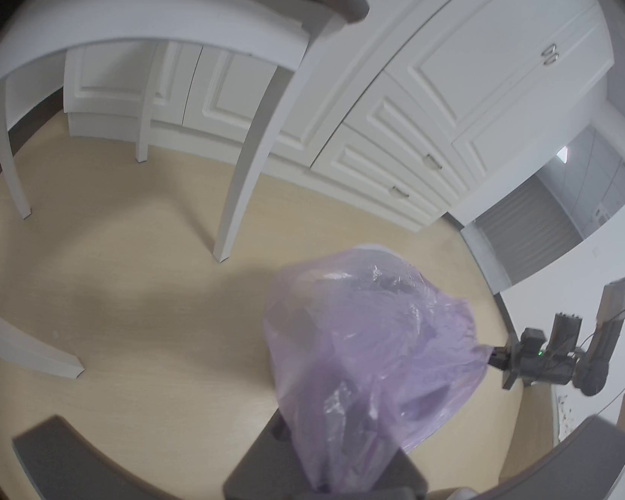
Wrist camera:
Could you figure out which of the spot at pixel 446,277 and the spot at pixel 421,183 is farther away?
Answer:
The spot at pixel 446,277.
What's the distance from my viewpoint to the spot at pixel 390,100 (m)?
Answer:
0.454 m.
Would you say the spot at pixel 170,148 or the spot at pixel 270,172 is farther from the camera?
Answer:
The spot at pixel 270,172.
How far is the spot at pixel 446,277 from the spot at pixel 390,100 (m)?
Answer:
1.005 m.
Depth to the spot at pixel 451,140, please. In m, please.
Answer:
0.570 m.
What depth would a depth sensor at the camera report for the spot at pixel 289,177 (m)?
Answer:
0.663 m.
